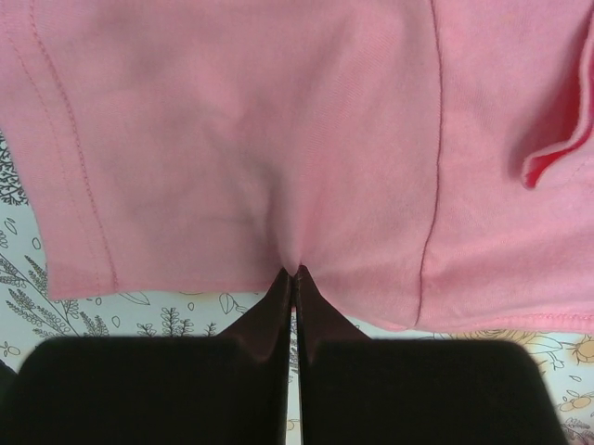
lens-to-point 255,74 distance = 11.5 cm.
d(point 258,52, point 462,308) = 13.0 cm.
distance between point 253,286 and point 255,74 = 8.4 cm.
